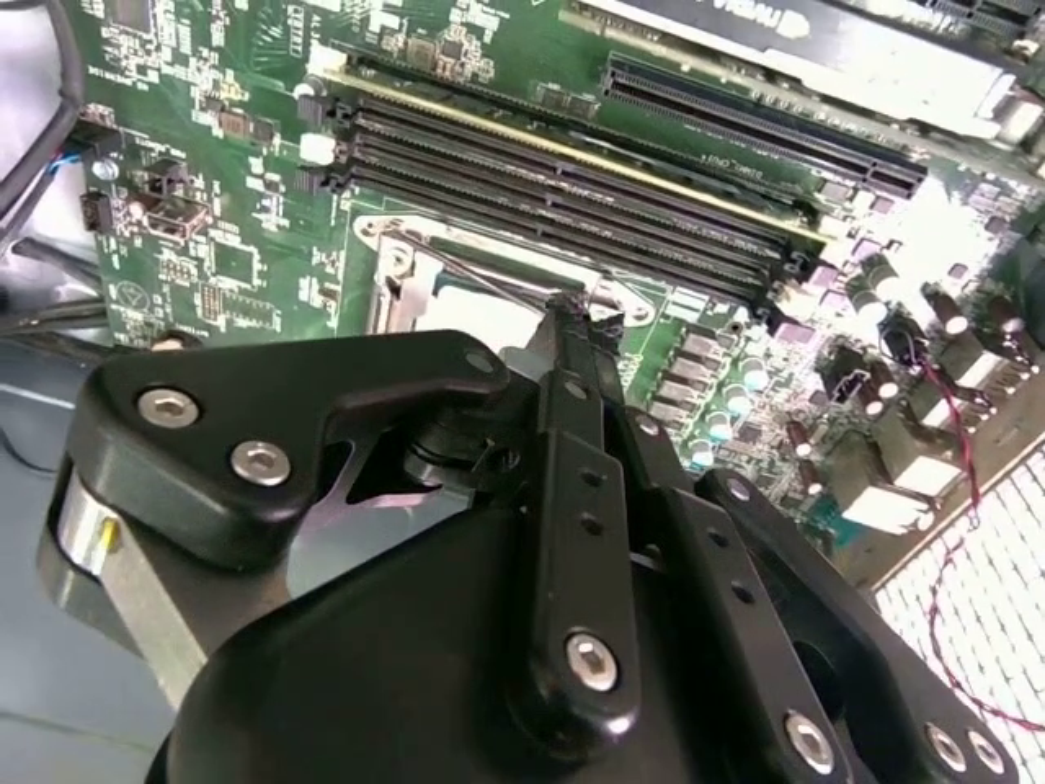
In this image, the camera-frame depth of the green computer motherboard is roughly 0.203 m.
